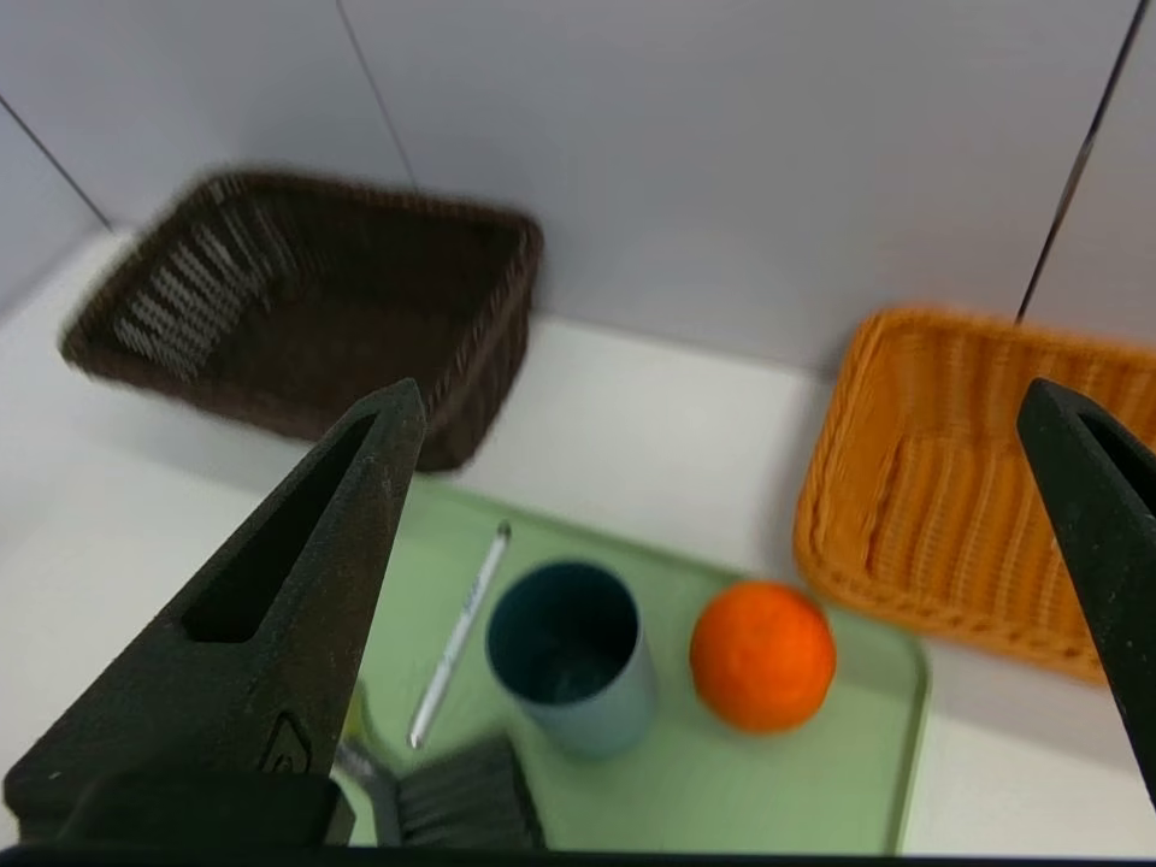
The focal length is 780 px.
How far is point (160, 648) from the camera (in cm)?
7.0
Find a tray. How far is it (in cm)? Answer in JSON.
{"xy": [717, 790], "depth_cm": 40.4}
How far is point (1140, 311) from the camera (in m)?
0.42
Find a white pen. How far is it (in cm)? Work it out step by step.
Position in the image: (432, 696)
Edges: (411, 746), (507, 523)
Apparent size = √((507 − 411)² + (746 − 523)²) = 243 px
Physical size ≈ 14.2 cm
Distance from the camera = focal length × physical size / apparent size = 780 × 14.2 / 243 = 45.6 cm
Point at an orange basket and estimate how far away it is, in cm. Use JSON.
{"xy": [925, 543], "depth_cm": 46.6}
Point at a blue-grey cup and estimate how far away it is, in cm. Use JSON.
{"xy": [566, 646], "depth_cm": 42.7}
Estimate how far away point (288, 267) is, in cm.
63.9
